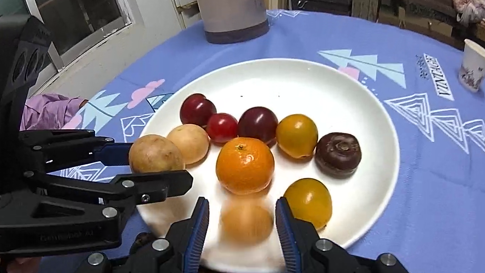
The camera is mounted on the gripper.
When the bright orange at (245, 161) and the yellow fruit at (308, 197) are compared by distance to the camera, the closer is the yellow fruit.
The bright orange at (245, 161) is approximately 5 cm in width.
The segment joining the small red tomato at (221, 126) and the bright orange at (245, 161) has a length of 6 cm.
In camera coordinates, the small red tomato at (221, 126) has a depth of 21 cm.
